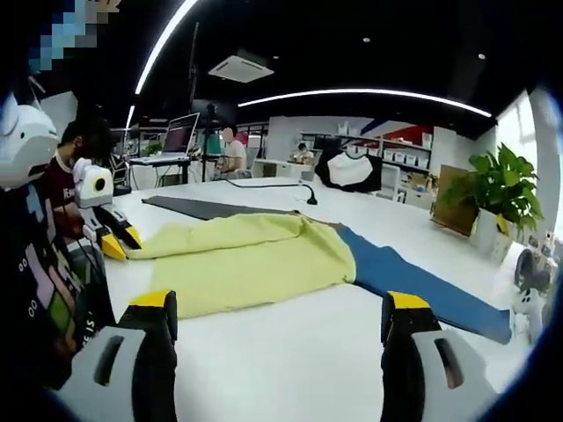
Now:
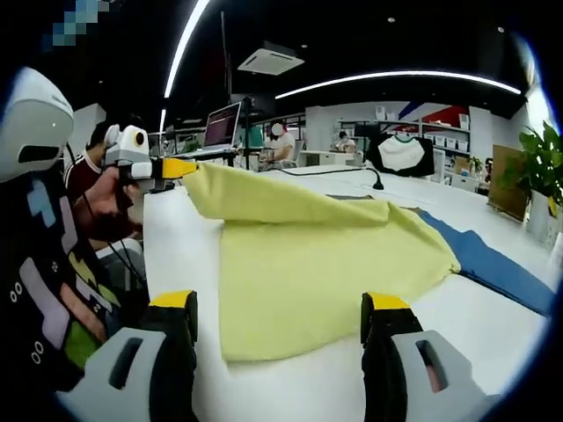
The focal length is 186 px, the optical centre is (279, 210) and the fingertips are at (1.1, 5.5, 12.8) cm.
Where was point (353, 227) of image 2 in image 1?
[267, 238]
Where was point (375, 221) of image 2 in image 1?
[286, 235]
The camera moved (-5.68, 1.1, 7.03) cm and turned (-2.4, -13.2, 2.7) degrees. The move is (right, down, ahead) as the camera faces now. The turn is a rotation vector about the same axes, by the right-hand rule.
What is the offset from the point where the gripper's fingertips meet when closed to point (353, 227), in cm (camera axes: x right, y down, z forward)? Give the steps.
Same point in image 1: (267, 238)
Lens distortion: too large to triangulate
Depth ≈ 25.6 cm
Right of the camera ≈ 10.7 cm
Down from the camera ≈ 2.5 cm
Offset = (right, down, depth) - fingertips = (10.7, 2.5, 25.6) - (1.1, 5.5, 12.8) = (9.6, -3.0, 12.8) cm
Between the fingers? no
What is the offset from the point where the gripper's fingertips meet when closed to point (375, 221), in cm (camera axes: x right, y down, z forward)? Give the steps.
Same point in image 1: (286, 235)
Lens distortion: too large to triangulate
Depth ≈ 25.5 cm
Right of the camera ≈ 14.5 cm
Down from the camera ≈ 1.7 cm
Offset = (right, down, depth) - fingertips = (14.5, 1.7, 25.5) - (1.1, 5.5, 12.8) = (13.4, -3.8, 12.7) cm
Between the fingers? no
